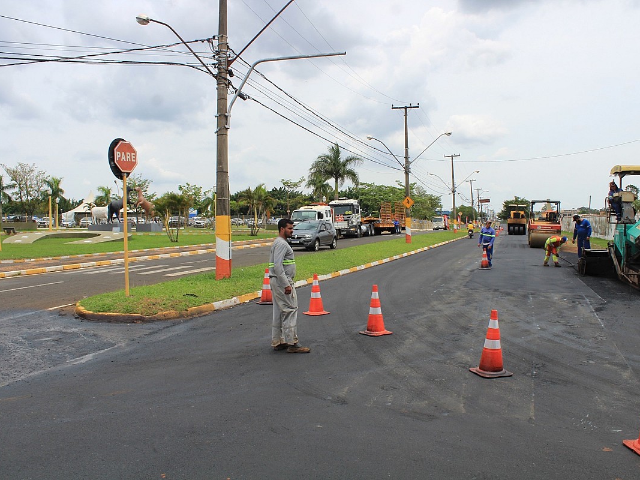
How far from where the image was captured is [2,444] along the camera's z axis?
4.18 metres

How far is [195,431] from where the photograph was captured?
4.41m

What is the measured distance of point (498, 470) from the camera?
366 cm

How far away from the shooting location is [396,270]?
1783 cm

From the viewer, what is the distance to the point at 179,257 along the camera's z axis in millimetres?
23406

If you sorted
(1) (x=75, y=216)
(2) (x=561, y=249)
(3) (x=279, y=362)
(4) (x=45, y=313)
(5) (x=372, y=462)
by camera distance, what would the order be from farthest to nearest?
(1) (x=75, y=216) → (2) (x=561, y=249) → (4) (x=45, y=313) → (3) (x=279, y=362) → (5) (x=372, y=462)

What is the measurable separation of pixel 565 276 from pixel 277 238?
38.1 ft

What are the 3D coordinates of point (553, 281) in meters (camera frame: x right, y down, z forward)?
(6.66, 1.19, 14.29)

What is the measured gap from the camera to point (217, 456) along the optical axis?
3.92m

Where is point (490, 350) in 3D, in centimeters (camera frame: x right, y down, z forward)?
(201, 130, 594)

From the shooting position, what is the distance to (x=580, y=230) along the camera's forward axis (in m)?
17.8

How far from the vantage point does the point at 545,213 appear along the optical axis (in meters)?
31.8

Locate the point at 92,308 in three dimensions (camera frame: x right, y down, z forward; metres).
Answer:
(-4.35, 1.31, 9.81)

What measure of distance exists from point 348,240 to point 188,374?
108 feet

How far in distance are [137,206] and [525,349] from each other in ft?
175

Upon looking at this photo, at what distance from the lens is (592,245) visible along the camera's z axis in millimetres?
29660

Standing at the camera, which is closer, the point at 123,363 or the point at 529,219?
the point at 123,363

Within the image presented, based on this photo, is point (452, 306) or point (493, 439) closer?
point (493, 439)

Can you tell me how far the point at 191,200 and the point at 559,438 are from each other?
38.3m

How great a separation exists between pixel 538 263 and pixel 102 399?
18.0 metres

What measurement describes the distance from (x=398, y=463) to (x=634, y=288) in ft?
37.6

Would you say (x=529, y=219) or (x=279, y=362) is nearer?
(x=279, y=362)

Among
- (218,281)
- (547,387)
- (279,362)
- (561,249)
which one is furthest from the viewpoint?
(561,249)
